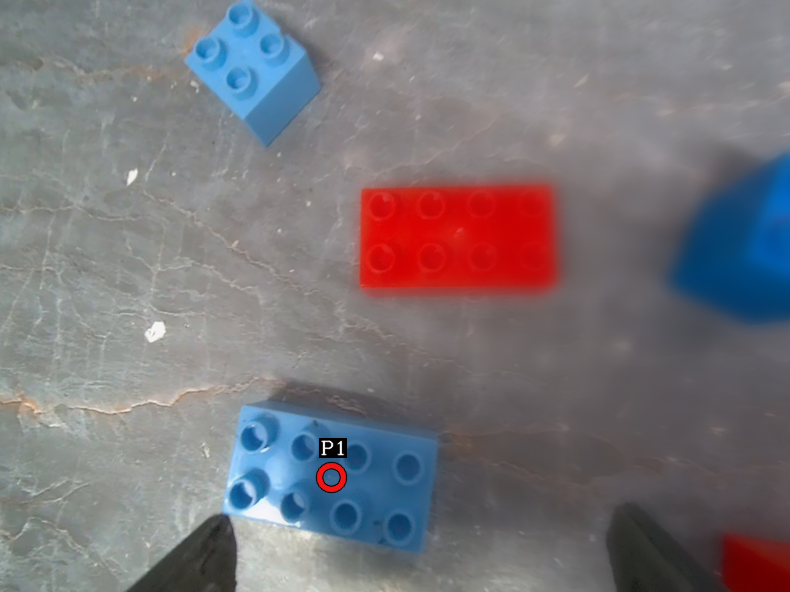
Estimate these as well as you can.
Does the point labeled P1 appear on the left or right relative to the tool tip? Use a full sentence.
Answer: With respect to the fingers, the point labeled P1 is located on the left.
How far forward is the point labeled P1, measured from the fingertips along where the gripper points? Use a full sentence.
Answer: The point labeled P1 lies ahead of the gripper tips, along the gripper axis, by 3.1 cm.
